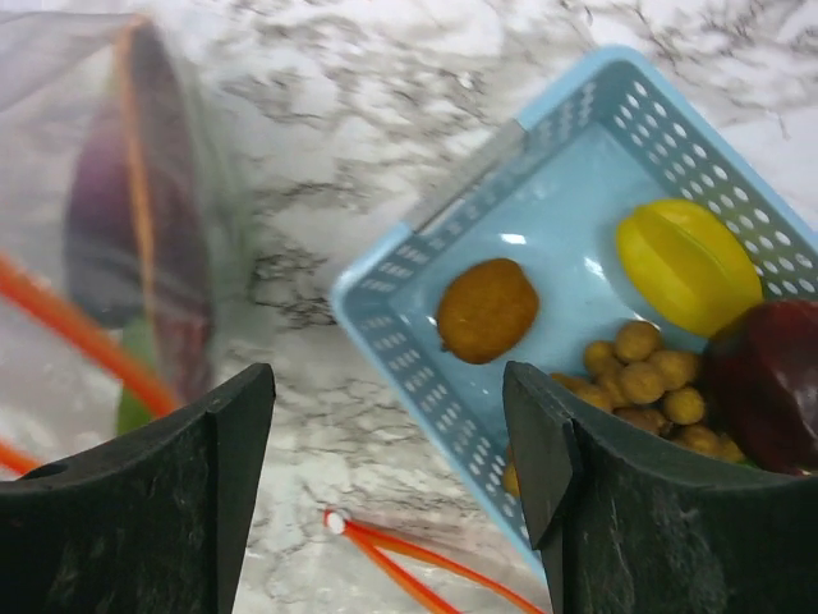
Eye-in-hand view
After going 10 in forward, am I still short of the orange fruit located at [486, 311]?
no
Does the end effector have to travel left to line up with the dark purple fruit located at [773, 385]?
no
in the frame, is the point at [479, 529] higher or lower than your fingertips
The point at [479, 529] is lower in the frame.
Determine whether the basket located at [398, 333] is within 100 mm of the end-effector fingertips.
no
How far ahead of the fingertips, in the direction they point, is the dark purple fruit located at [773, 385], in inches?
The dark purple fruit located at [773, 385]: 1.3 in.
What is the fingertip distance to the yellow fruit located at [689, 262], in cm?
It's 21.1 cm.
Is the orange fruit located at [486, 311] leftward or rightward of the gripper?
Easy: right.
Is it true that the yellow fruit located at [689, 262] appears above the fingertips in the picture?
Yes.
